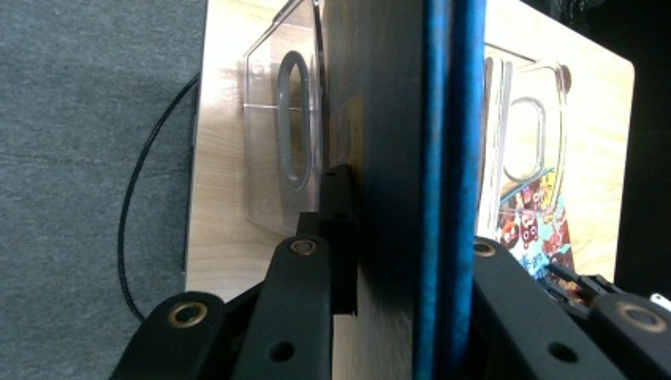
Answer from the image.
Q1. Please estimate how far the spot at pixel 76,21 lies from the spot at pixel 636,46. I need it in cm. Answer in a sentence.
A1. A string stretched from the spot at pixel 76,21 to the spot at pixel 636,46 would measure 176.4 cm.

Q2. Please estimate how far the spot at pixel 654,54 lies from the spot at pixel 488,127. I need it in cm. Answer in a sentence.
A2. A string stretched from the spot at pixel 654,54 to the spot at pixel 488,127 would measure 141.3 cm.

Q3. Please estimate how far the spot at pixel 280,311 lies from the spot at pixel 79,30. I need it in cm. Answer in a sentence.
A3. A string stretched from the spot at pixel 280,311 to the spot at pixel 79,30 would measure 98.5 cm.

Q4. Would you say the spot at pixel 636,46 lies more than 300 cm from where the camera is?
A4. nope

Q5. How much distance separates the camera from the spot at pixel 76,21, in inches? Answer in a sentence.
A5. The spot at pixel 76,21 appears at a camera distance of 30.2 in.

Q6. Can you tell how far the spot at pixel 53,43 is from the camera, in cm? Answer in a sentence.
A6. The depth of the spot at pixel 53,43 is 74.8 cm.

